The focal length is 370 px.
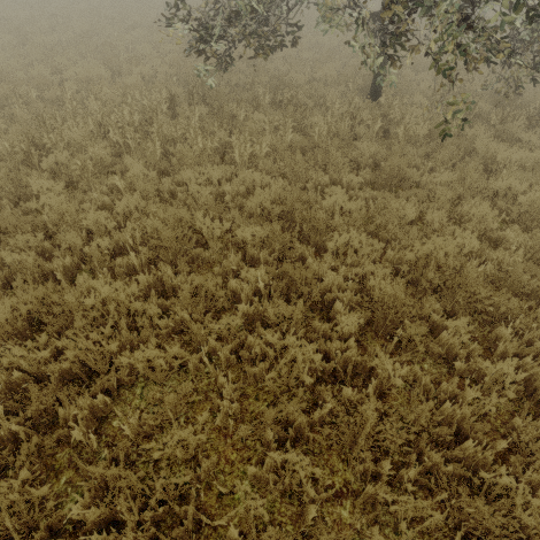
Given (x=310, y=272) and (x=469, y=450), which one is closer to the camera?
(x=469, y=450)

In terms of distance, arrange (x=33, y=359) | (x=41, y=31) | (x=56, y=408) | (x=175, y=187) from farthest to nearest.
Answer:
(x=41, y=31) > (x=175, y=187) > (x=33, y=359) > (x=56, y=408)

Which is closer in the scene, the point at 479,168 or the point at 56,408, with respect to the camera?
the point at 56,408

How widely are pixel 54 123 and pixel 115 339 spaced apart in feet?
20.4

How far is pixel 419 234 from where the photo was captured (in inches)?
229

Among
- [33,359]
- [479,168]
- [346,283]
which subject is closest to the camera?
[33,359]

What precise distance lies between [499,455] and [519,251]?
322cm

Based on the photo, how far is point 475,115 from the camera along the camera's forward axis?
9.93 m

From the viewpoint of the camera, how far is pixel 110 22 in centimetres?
1890

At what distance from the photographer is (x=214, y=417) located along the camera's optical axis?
3.73 m

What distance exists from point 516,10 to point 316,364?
5.79 m

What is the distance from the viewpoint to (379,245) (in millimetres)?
5654

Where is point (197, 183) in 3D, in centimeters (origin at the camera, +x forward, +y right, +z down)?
(706, -136, -159)

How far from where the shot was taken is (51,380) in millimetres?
3745

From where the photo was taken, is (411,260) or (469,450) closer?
(469,450)

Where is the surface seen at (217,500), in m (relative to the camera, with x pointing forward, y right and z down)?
(3.12, -0.47, 2.06)

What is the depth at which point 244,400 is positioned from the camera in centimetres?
389

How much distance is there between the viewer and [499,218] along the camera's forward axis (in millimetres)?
6370

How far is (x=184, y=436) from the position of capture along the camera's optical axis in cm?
302

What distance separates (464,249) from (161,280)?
439 cm

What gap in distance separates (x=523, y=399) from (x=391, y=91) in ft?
28.9

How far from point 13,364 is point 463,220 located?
22.1ft

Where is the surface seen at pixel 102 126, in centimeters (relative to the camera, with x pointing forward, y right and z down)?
(820, -359, -303)
